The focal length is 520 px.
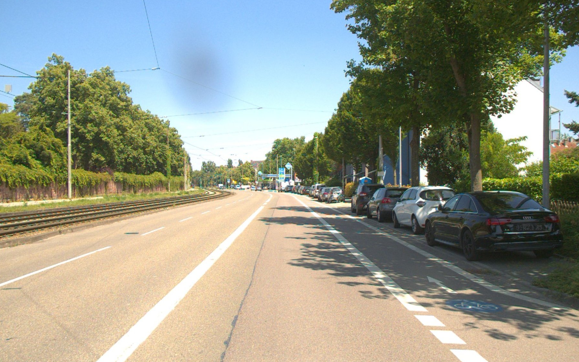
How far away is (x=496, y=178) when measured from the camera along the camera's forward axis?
2988 centimetres

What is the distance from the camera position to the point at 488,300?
24.9ft

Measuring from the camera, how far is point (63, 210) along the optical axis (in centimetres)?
3349

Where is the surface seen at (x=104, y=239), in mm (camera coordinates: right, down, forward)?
(-5645, 1689, 15880)

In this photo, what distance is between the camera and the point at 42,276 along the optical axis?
30.0 ft

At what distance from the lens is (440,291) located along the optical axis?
8.12 metres

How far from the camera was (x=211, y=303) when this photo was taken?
6805mm

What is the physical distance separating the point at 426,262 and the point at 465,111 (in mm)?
9148

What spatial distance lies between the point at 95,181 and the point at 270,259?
5121cm

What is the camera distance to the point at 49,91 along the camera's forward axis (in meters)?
65.6

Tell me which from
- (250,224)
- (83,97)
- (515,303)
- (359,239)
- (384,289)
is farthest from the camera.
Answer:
(83,97)

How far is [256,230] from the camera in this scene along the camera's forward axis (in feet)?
58.0

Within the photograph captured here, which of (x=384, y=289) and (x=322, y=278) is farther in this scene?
(x=322, y=278)

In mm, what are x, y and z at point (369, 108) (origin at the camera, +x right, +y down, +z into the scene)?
(4355, -3737, 28091)

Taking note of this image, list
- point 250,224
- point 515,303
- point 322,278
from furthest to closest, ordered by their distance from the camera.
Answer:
point 250,224 → point 322,278 → point 515,303

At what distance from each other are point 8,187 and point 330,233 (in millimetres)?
29952

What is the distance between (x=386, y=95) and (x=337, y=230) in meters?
12.6

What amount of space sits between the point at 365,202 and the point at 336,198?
2198 cm

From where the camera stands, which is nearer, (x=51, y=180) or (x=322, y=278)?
(x=322, y=278)

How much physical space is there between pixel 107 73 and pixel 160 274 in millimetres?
75028

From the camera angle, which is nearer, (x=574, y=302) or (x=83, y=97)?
(x=574, y=302)

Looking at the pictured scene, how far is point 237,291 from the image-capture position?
7.64m

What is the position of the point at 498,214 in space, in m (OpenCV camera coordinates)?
(4.32, 0.67, 10.69)
